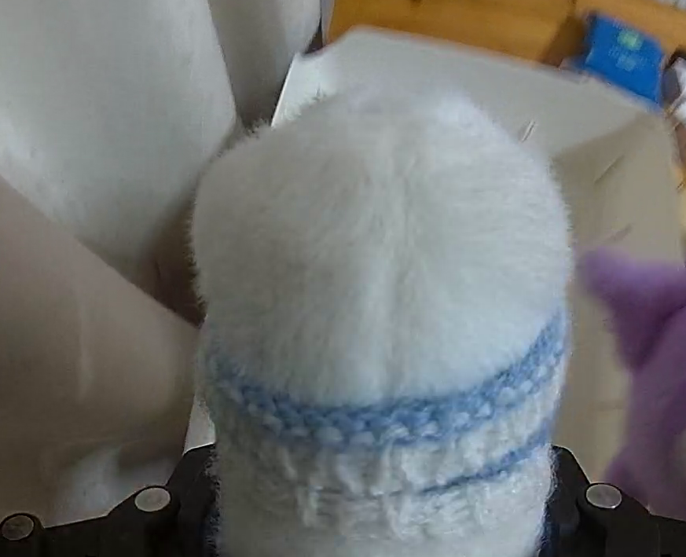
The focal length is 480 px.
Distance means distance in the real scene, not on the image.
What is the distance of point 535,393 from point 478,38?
40.6 centimetres

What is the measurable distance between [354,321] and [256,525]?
1.38 inches

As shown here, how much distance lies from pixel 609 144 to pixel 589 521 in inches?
12.85

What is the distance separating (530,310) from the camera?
0.059m

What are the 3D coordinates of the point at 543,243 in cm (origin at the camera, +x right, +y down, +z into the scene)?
(2.6, -0.5, 5.9)

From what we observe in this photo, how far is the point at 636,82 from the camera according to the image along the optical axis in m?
0.336

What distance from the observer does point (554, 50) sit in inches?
15.00

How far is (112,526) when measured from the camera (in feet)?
0.214

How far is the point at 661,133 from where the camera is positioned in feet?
0.913

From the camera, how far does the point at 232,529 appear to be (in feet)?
0.219

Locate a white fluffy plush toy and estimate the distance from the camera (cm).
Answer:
(379, 266), 5.4 cm

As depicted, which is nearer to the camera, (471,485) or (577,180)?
(471,485)

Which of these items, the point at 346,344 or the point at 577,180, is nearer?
the point at 346,344

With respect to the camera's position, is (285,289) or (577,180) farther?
(577,180)

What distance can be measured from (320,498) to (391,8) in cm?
43.6

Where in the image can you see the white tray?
[450,70]

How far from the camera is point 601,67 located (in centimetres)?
34.2

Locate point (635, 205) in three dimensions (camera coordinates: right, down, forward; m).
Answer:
(0.204, -0.051, 0.290)

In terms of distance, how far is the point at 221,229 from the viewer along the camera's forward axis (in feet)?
0.208
